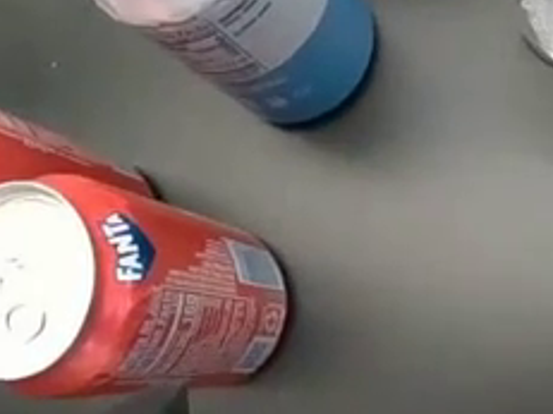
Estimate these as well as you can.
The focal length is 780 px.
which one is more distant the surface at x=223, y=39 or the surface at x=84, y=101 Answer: The surface at x=84, y=101.
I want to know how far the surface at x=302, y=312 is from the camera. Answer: 31.2 centimeters.
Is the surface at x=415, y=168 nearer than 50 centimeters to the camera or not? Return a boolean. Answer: True
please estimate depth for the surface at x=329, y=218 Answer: 31.5 centimeters.
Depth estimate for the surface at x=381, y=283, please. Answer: 30.1 centimeters.
